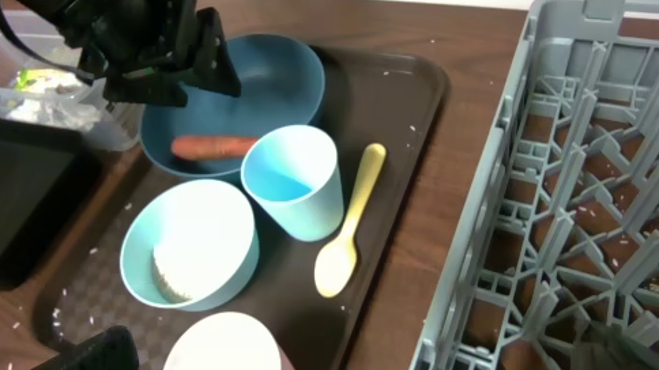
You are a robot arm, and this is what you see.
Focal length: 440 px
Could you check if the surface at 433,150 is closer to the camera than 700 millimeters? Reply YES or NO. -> YES
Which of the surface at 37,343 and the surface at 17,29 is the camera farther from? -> the surface at 17,29
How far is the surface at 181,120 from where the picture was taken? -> 509 millimeters
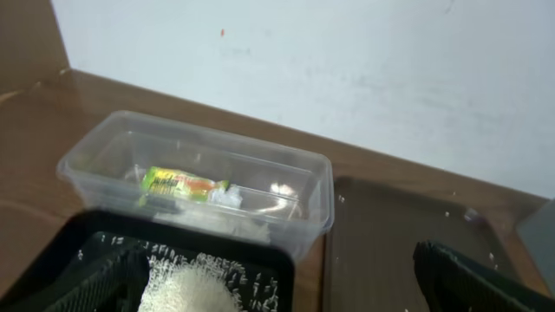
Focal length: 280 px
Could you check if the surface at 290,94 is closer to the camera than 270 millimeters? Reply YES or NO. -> NO
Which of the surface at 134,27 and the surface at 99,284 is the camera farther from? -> the surface at 134,27
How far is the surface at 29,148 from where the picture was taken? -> 446 millimeters
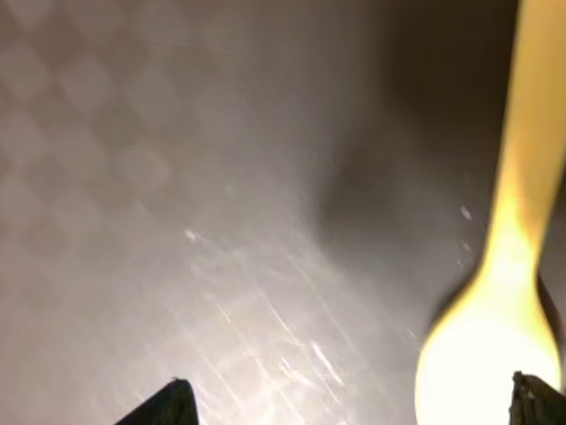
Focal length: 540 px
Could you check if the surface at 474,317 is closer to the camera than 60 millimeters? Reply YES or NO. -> NO
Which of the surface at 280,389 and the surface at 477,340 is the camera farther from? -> the surface at 280,389
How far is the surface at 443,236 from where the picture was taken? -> 132 millimeters
